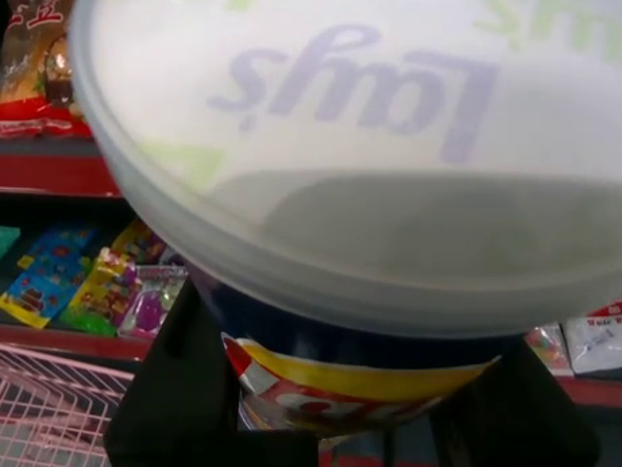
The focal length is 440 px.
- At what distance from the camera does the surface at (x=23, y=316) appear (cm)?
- 73.5 centimetres
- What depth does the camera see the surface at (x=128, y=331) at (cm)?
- 73.3 centimetres
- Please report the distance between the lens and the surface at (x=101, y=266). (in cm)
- 80.4 centimetres
